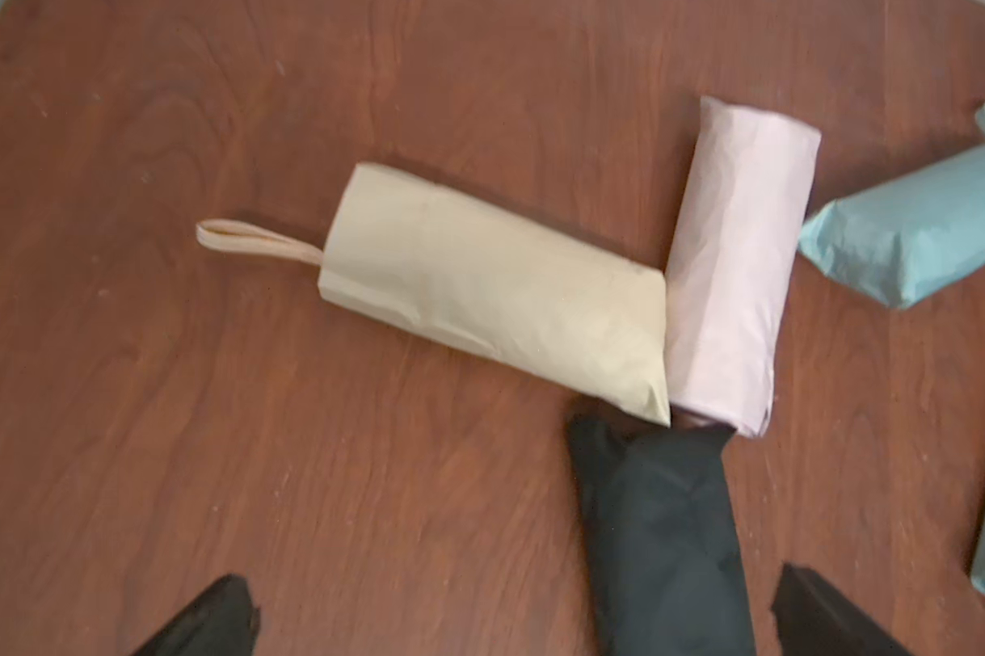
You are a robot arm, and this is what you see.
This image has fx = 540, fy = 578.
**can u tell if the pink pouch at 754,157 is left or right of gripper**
I'm going with right.

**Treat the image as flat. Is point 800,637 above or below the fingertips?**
In the image, point 800,637 is below the fingertips.

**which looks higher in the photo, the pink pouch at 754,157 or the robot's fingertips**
In the photo, the pink pouch at 754,157 appears higher than the robot's fingertips.

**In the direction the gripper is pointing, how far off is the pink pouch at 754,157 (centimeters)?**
Approximately 22.7 cm.

